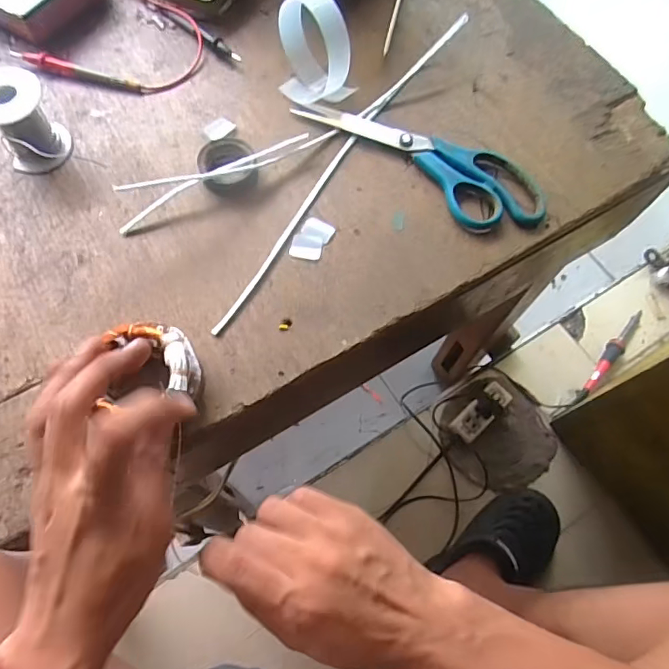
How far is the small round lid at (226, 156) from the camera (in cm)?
40.9
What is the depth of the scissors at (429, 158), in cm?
42.5
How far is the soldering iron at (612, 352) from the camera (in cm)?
86.9
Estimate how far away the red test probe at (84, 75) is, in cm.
43.9
